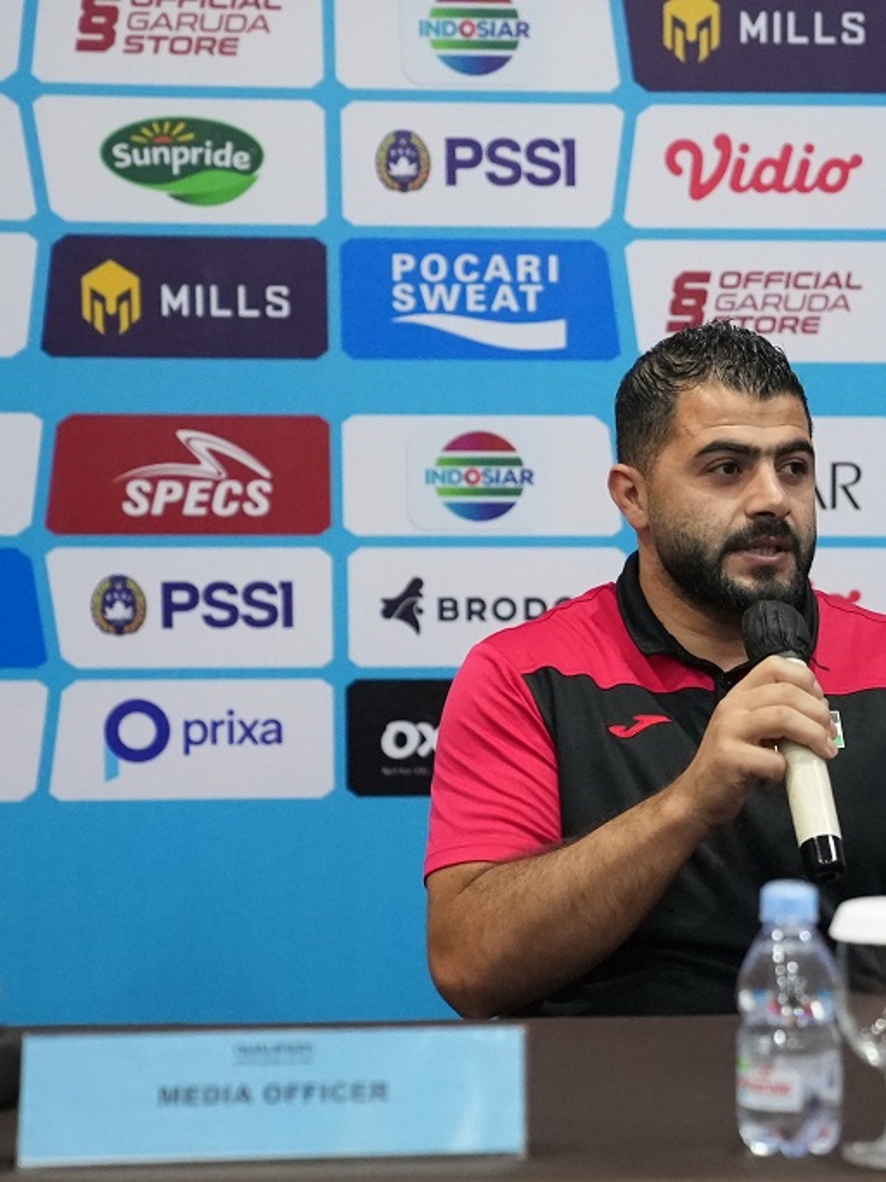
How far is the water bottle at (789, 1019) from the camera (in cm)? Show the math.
Edge pixels: (789, 880), (789, 1157)
True span ~ 17.0 cm
Apparent span = 1157 - 880 = 277 px
Focal length ~ 3440 px
Depth = focal length * true span / apparent span = 3440 * 17.0 / 277 = 211.1 cm
